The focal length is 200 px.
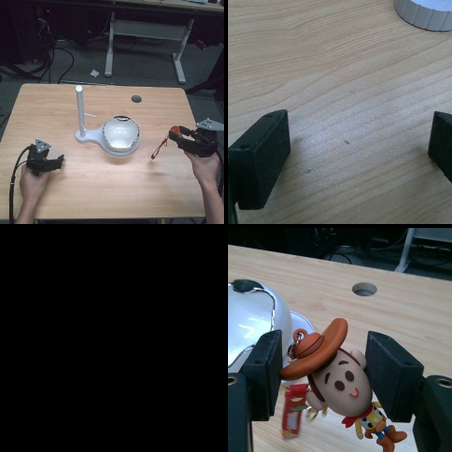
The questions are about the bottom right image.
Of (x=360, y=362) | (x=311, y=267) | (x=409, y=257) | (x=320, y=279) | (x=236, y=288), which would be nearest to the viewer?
(x=360, y=362)

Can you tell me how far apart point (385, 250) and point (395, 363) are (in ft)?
6.514

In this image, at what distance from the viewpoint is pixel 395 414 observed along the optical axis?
8.5cm

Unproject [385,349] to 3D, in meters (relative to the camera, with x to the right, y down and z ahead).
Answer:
(0.019, 0.004, 0.091)

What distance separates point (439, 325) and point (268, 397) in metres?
0.341

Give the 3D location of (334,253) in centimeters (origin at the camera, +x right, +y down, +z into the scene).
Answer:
(-6.0, -78.1, 184.4)

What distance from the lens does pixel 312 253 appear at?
158.0 centimetres

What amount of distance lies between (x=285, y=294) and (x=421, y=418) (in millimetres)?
390

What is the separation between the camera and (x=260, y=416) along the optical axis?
76 millimetres

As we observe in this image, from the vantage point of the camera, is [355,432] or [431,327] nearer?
[355,432]

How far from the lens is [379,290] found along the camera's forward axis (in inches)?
16.59

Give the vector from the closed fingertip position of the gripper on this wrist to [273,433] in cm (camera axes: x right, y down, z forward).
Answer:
(-7.0, 10.4, 11.9)

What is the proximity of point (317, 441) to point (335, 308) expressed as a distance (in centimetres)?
23.5

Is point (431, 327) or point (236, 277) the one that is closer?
point (431, 327)

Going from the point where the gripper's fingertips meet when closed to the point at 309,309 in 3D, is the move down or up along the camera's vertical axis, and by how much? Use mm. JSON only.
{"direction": "up", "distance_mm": 67}

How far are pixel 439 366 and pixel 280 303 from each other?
0.760 ft

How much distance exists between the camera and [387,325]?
1.171 feet

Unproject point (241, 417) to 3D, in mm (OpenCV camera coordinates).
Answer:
(-26, 21, 50)

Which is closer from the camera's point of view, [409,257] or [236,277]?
[236,277]

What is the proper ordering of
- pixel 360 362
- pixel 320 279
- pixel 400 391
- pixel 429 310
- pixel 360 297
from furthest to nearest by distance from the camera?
pixel 320 279
pixel 360 297
pixel 429 310
pixel 360 362
pixel 400 391

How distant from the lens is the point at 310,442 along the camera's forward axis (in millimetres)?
228

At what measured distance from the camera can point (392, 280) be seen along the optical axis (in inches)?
17.54

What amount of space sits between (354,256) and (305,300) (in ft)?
5.133

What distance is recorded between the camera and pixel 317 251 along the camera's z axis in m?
1.621

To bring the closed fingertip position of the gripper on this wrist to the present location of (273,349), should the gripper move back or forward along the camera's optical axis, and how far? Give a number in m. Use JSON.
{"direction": "back", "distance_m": 0.027}

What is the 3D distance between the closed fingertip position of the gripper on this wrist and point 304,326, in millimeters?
229

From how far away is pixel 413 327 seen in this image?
35.4 centimetres
